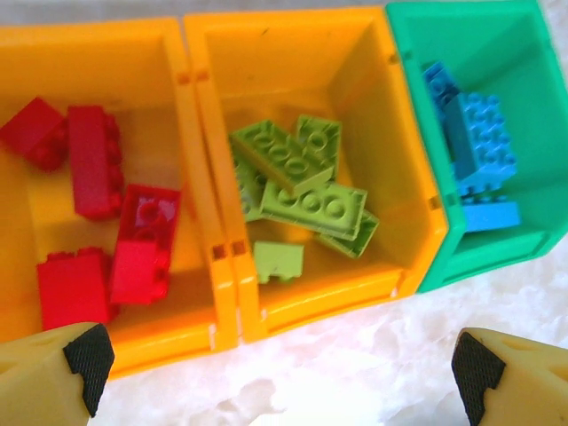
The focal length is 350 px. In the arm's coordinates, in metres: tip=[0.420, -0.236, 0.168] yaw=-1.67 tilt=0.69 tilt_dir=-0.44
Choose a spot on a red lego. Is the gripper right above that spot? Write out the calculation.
Red lego: pixel (34, 133)
Spot straight below the gripper: (234, 313)
Gap right in the picture ~ -0.113 m
Gap up in the picture ~ 0.098 m
Picture right, in the arm's axes = (cos(yaw), sin(yaw)) = (cos(-1.67), sin(-1.67)) = (-0.099, -0.995)
Picture up, in the arm's axes = (-sin(yaw), cos(yaw)) = (0.995, -0.099)
Move = gap right * picture right + gap up * picture up = -0.113 * (-0.099, -0.995) + 0.098 * (0.995, -0.099) = (0.109, 0.103) m
Target = tip + move = (0.420, -0.236) + (0.109, 0.103) = (0.529, -0.133) m
Length of the move = sqrt(0.109**2 + 0.103**2) = 0.150 m
Lined up (within 0.02 m)? 0.150 >= 0.02, so no
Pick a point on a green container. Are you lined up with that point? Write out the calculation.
Green container: pixel (493, 44)
Spot straight below the gripper: (234, 313)
Gap right in the picture ~ 0.188 m
Gap up in the picture ~ 0.190 m
Picture right, in the arm's axes = (cos(yaw), sin(yaw)) = (cos(-1.67), sin(-1.67)) = (-0.099, -0.995)
Picture up, in the arm's axes = (-sin(yaw), cos(yaw)) = (0.995, -0.099)
Move = gap right * picture right + gap up * picture up = 0.188 * (-0.099, -0.995) + 0.190 * (0.995, -0.099) = (0.170, -0.206) m
Target = tip + move = (0.420, -0.236) + (0.170, -0.206) = (0.590, -0.442) m
Length of the move = sqrt(0.170**2 + (-0.206)**2) = 0.267 m
Lined up (within 0.02 m)? 0.267 >= 0.02, so no
